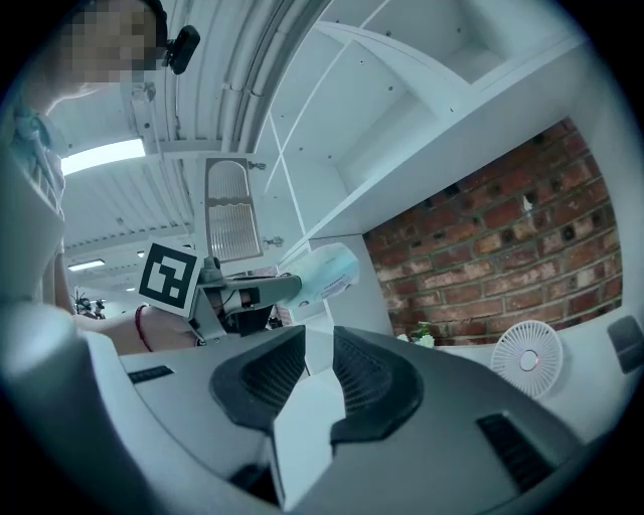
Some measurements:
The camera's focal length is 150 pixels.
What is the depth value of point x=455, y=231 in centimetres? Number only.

34.5

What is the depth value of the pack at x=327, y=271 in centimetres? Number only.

22.0

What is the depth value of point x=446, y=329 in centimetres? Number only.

38.2

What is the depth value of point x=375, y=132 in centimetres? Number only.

41.4

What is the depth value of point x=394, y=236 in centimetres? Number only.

50.6

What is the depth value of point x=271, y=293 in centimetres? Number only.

17.3

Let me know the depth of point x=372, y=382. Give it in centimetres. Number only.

6.6

